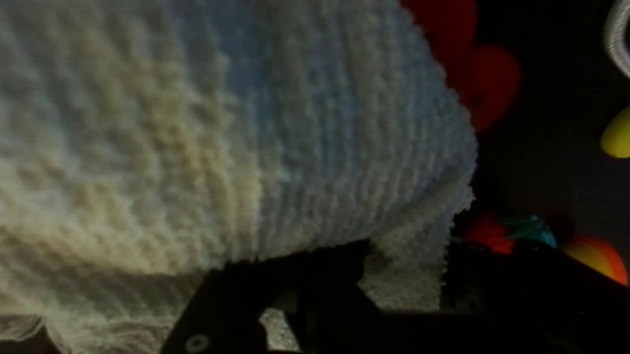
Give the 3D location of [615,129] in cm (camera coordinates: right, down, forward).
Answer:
(15.5, -2.6, 18.8)

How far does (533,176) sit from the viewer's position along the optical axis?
0.673ft

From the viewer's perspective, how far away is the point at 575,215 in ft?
0.845

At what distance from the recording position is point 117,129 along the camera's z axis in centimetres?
7.8

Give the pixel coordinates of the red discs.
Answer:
[484, 85]

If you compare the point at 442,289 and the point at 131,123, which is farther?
the point at 442,289

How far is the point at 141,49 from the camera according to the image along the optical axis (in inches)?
2.81

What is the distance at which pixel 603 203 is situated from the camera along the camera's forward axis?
256 millimetres

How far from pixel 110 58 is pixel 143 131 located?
0.051 feet

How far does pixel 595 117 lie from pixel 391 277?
0.139 meters

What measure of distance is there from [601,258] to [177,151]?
11.85 inches

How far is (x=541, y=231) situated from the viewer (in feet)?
0.759

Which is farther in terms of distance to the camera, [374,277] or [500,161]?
[500,161]

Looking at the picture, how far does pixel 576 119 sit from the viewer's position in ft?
0.583

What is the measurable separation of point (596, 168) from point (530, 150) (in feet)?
0.221

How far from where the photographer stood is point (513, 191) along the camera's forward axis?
0.211 metres

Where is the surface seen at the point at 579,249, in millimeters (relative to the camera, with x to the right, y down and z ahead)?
(193, 51, 264)

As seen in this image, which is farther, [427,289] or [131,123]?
[427,289]
